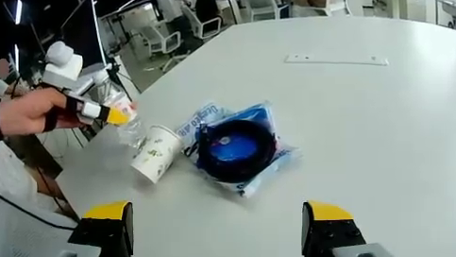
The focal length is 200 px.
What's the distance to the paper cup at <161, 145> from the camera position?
296 millimeters.
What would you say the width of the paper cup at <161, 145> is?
53 millimeters.
